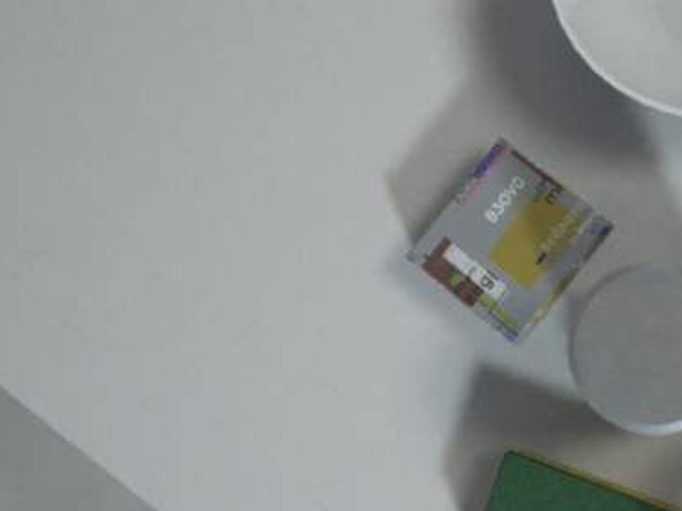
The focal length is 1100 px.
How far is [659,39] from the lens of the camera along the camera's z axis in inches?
22.62

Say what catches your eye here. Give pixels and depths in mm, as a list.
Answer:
- can (653, 348): 461 mm
- box (510, 241): 568 mm

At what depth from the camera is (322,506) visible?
0.614 metres

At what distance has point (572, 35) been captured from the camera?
52.8 centimetres

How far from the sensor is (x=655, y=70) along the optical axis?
564 mm

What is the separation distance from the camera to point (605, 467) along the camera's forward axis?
0.568 m
